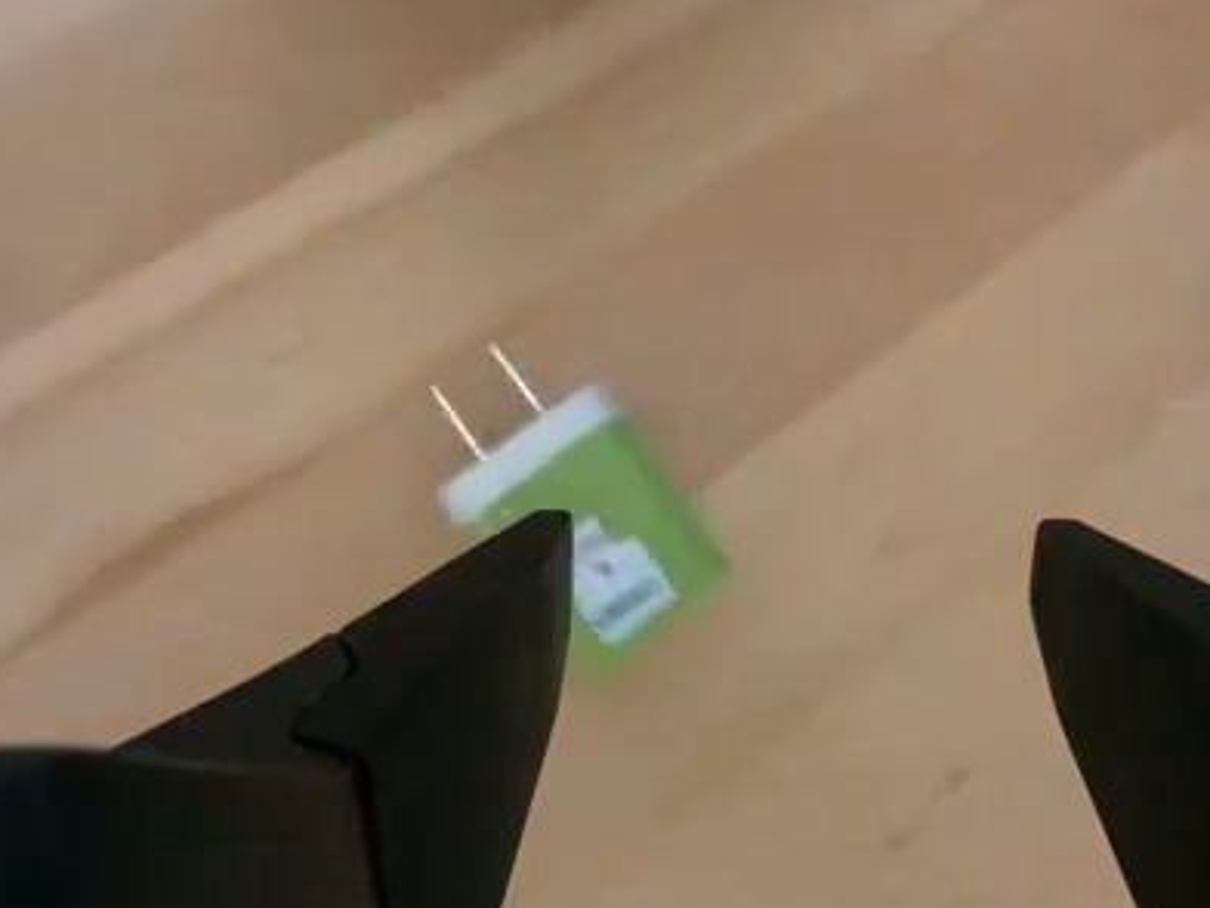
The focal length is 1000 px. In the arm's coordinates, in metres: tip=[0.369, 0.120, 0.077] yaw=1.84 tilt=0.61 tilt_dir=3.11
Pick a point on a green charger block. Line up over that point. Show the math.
Green charger block: pixel (569, 464)
Spot straight below the gripper: (704, 576)
Offset right in the image ≈ -0.022 m
Offset up in the image ≈ 0.017 m
Image right, in the arm's axes = (cos(yaw), sin(yaw)) = (cos(1.84), sin(1.84)) = (-0.266, 0.964)
Image up, in the arm's axes = (-sin(yaw), cos(yaw)) = (-0.964, -0.266)
Move = offset right × image right + offset up × image up = -0.022 × (-0.266, 0.964) + 0.017 × (-0.964, -0.266) = (-0.011, -0.026) m
New position = tip + move = (0.369, 0.120) + (-0.011, -0.026) = (0.358, 0.094) m
Length of the move = √((-0.011)² + (-0.026)²) = 0.028 m
Lined up already (within 0.02 m)? 0.028 ≥ 0.02, so no
